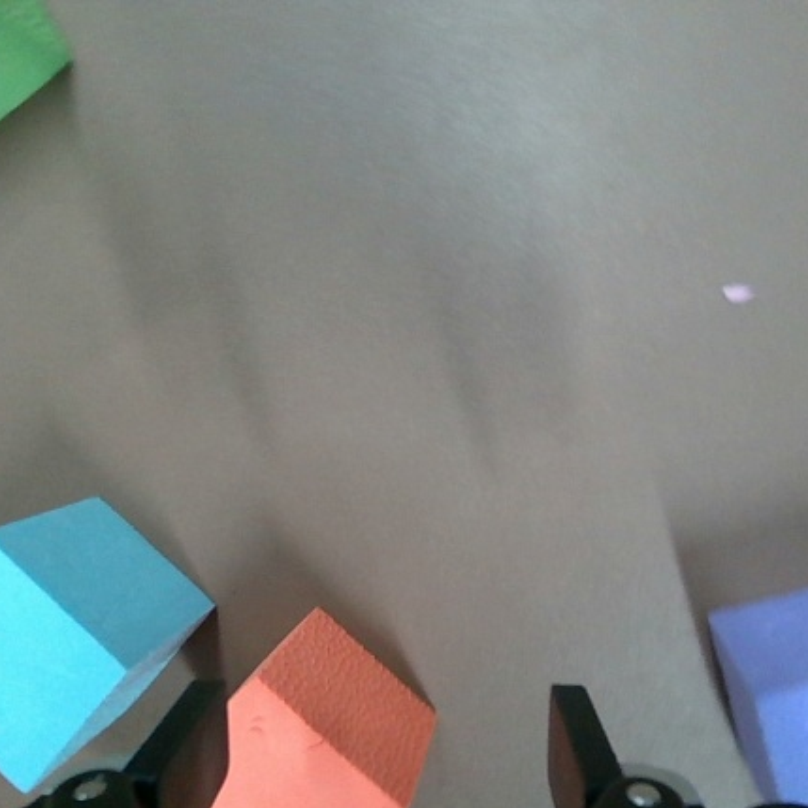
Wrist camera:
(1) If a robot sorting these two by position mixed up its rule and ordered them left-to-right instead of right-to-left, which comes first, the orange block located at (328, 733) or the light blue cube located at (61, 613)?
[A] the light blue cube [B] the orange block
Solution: A
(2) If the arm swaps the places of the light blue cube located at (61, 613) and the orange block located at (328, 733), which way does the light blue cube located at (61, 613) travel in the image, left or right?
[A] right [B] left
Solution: A
